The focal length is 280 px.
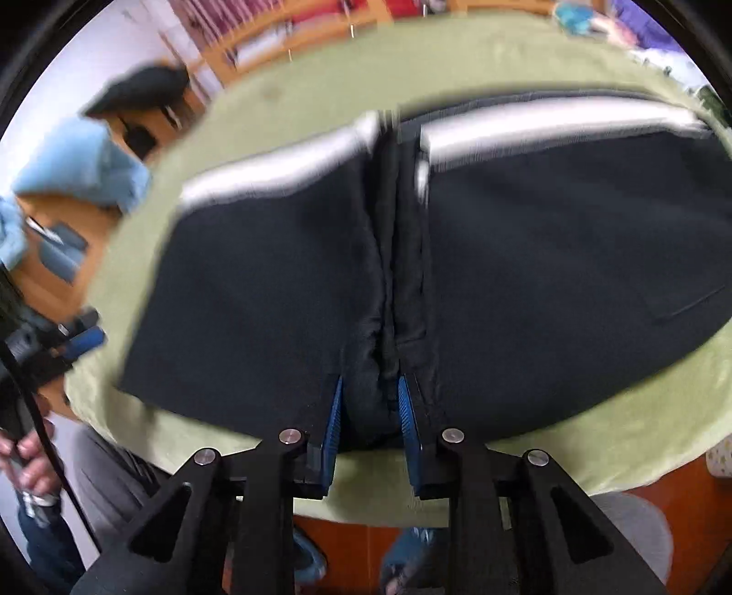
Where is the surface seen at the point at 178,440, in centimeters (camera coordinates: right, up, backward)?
(-15.6, -10.4, -17.3)

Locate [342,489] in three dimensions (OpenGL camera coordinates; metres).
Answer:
(-0.015, -0.093, -0.128)

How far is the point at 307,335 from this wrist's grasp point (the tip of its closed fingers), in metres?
0.053

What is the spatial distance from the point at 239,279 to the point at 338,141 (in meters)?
0.142

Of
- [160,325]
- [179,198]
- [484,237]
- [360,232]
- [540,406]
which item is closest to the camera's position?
[540,406]

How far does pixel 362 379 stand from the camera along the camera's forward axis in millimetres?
133

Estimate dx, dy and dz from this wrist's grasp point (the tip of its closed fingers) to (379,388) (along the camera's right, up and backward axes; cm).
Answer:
(0.3, 0.0, -0.2)

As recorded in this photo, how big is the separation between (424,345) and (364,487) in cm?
8.0

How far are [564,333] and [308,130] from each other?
0.371m

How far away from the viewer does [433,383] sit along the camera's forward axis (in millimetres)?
127

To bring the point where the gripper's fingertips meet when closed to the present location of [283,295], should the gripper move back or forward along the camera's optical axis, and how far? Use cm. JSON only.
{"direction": "forward", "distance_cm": 4.6}

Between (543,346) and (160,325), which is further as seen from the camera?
(160,325)

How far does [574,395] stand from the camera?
10.3cm

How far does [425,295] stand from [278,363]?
92 millimetres

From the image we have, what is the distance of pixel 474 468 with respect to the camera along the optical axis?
0.061m

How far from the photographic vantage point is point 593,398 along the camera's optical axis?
0.101 metres

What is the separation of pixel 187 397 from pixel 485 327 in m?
0.207

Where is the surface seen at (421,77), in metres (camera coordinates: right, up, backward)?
(0.075, 0.347, -0.307)

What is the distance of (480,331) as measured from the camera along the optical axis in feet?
0.418

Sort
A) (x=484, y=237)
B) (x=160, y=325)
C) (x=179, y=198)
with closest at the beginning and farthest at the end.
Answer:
(x=484, y=237) → (x=160, y=325) → (x=179, y=198)

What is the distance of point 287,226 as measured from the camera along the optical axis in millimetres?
200

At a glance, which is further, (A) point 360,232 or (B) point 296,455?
(A) point 360,232

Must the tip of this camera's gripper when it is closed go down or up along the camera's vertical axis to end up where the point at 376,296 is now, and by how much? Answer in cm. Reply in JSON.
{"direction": "up", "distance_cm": 4.5}

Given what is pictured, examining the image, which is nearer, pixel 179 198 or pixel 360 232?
pixel 360 232

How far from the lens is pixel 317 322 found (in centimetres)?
16.0

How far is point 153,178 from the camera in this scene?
60.4cm

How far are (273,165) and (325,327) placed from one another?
0.180 meters
